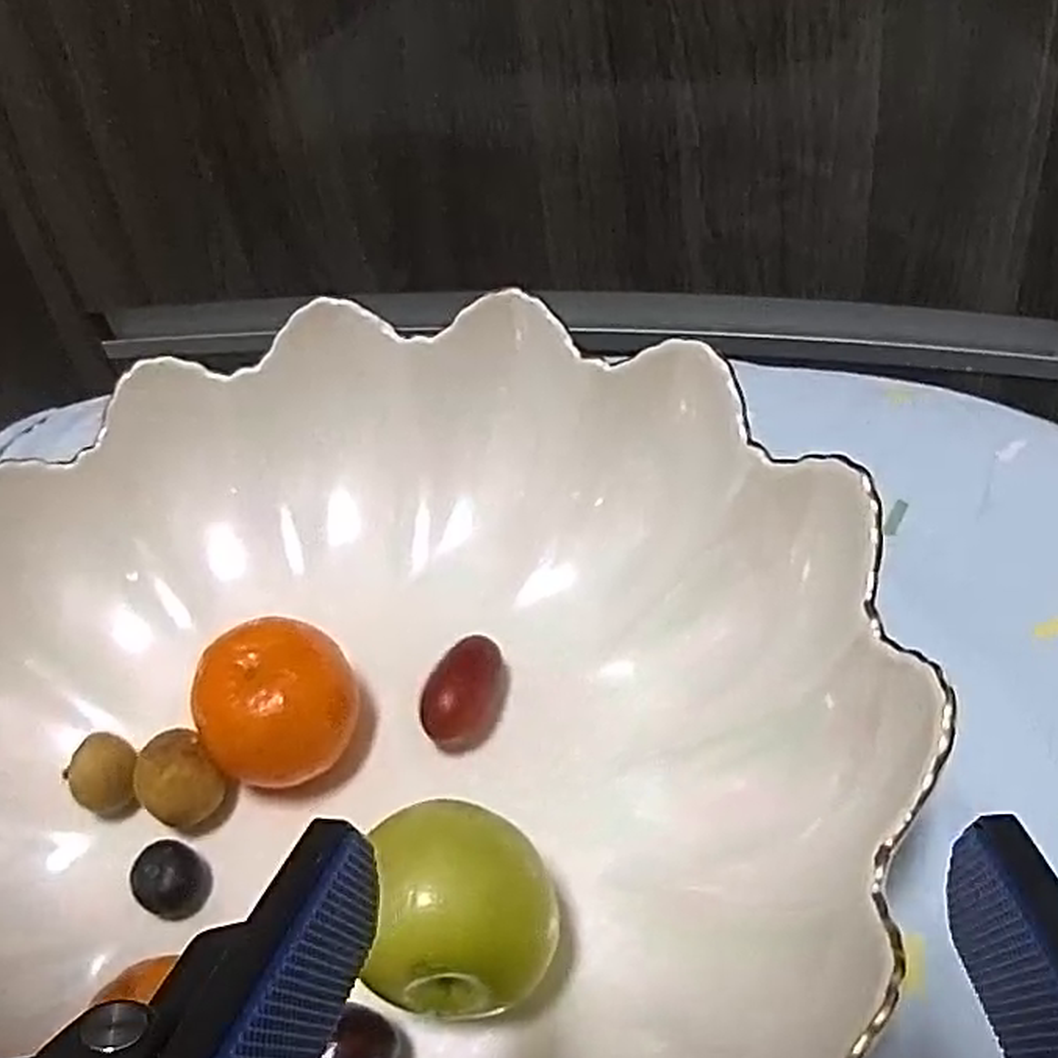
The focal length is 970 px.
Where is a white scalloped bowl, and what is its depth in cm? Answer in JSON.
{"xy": [711, 749], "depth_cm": 24.0}
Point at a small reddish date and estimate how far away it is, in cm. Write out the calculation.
Position in the image: (460, 699)
Opposite edges: (436, 743), (493, 643)
Span in pixels = sqrt((493 - 436)^2 + (743 - 643)^2) = 115 px
Physical span ≈ 3.1 cm
Distance from the camera = focal length * physical span / span in pixels = 970 * 3.1 / 115 = 26.1 cm
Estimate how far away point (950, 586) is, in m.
0.285
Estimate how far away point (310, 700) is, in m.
0.231
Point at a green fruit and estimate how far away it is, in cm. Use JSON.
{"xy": [469, 911], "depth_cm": 18.2}
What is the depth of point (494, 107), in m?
0.404
